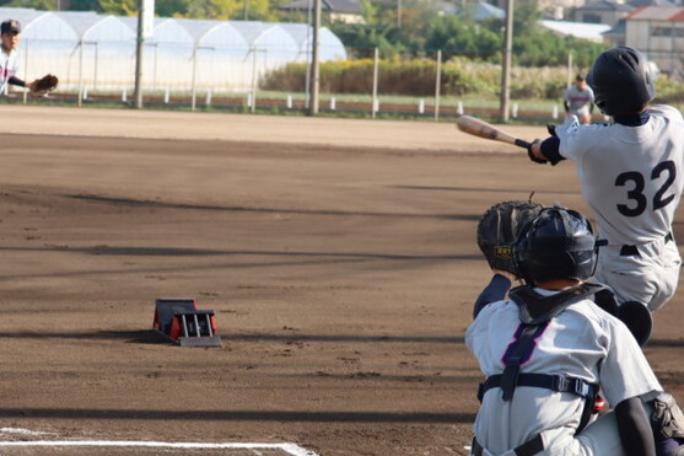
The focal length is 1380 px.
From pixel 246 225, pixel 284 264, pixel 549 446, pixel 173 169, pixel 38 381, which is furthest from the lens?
pixel 173 169

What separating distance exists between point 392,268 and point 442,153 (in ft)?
58.4

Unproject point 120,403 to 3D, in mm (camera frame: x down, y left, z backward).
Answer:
(989, 1244, -7758)

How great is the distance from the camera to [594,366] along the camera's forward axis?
491 cm

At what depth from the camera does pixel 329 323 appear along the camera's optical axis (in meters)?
10.7

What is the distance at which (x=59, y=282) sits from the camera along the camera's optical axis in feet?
39.9

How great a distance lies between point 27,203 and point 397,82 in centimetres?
4716

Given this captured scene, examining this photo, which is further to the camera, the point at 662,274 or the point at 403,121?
the point at 403,121

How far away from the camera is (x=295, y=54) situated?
67.0 metres

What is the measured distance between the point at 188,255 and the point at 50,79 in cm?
369

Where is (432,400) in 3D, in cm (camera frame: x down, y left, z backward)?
(103, -54, -825)

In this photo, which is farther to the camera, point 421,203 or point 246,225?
point 421,203

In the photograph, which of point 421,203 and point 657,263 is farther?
point 421,203

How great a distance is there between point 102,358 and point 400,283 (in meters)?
4.57

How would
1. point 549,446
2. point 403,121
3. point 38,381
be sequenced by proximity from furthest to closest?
1. point 403,121
2. point 38,381
3. point 549,446

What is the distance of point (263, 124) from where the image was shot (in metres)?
39.1

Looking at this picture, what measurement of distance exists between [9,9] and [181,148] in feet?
110

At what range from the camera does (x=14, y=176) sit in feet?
70.1

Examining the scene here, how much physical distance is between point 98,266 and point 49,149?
46.9ft

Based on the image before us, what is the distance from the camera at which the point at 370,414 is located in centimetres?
775

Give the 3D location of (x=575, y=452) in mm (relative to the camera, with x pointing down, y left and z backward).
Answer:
(792, -822, -4837)

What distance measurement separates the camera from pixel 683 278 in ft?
45.8

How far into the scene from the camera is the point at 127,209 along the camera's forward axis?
712 inches
